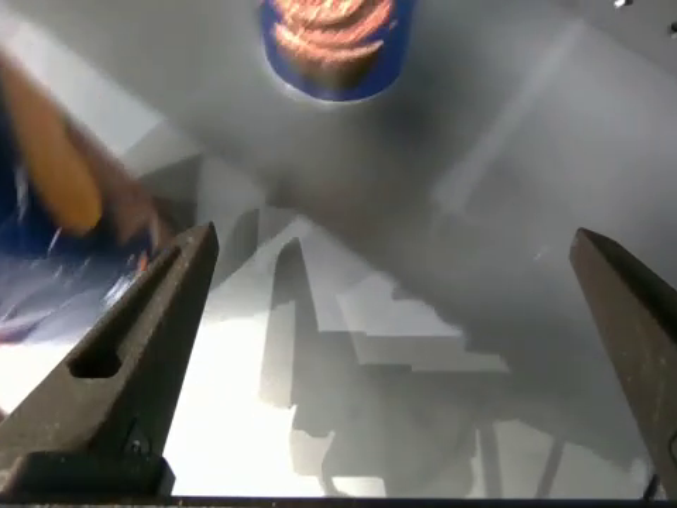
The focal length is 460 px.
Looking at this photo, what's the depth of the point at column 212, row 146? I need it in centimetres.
21.4 cm
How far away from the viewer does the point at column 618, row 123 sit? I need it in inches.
8.6 in
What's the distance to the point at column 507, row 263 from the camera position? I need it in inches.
7.8 in
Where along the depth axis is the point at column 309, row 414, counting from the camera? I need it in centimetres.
18.0 cm
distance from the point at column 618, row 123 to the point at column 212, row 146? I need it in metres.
0.193 m
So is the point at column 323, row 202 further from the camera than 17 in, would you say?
No
